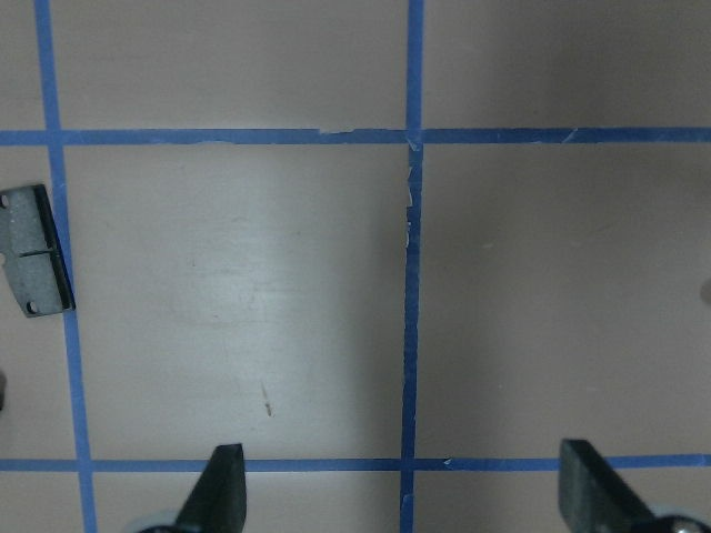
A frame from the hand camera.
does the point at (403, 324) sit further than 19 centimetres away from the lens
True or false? True.
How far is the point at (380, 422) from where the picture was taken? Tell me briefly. Roughly 38.2 centimetres from the viewpoint.
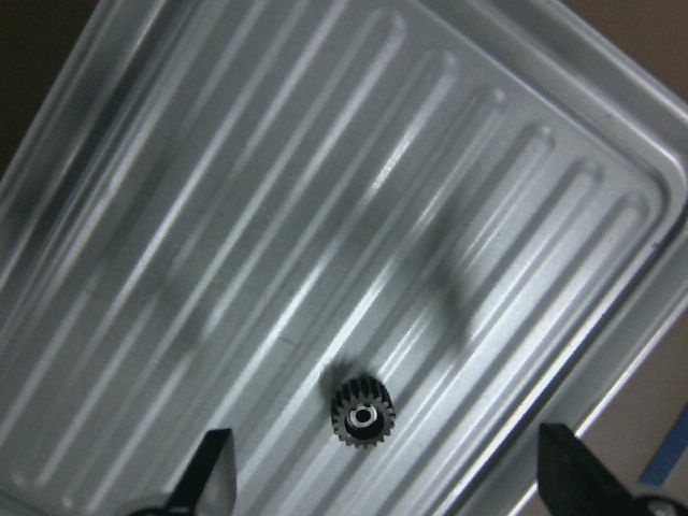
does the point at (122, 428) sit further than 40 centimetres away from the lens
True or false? False.
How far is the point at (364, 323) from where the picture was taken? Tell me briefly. Roughly 17.2 centimetres from the viewpoint.
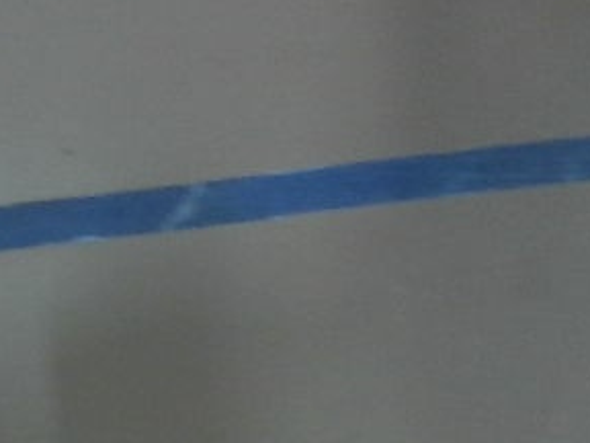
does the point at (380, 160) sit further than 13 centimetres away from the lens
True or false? True.
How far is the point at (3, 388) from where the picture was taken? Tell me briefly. Roughly 21.3 centimetres from the viewpoint.
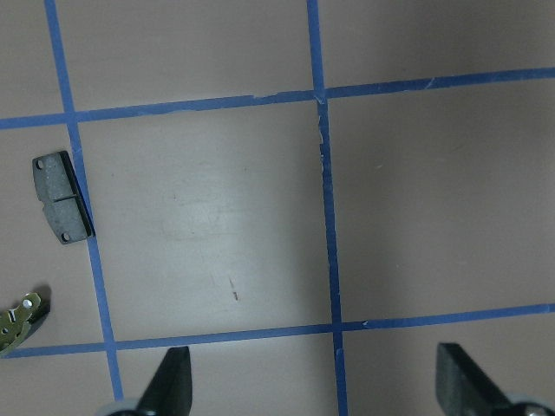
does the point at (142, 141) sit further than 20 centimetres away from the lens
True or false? True.
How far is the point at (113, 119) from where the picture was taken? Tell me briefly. Roughly 38.8 centimetres from the viewpoint.
